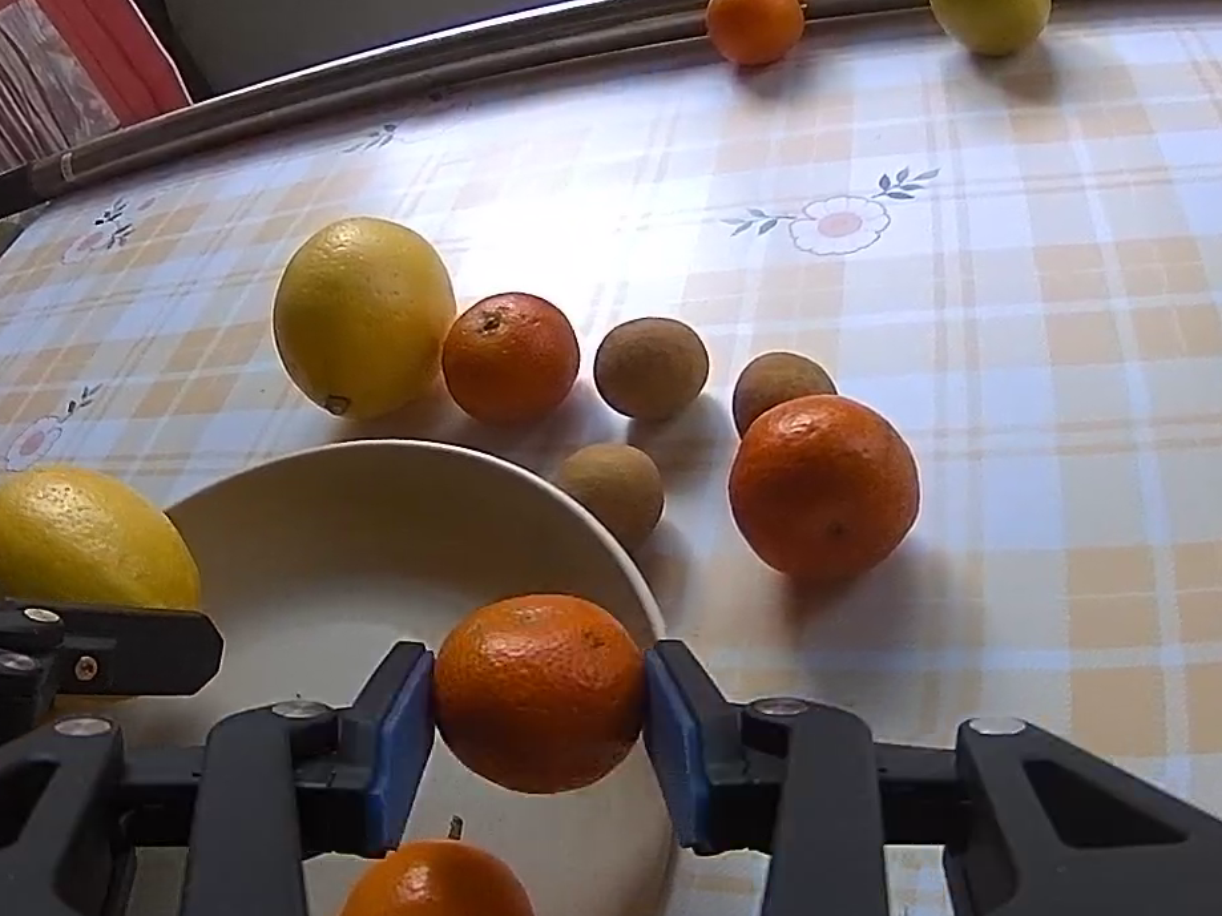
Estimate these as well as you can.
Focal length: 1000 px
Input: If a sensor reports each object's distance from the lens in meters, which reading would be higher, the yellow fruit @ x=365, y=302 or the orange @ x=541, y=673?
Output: the yellow fruit
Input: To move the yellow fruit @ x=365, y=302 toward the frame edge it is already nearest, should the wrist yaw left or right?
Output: right
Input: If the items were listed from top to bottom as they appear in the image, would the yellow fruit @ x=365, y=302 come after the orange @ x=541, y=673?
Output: no
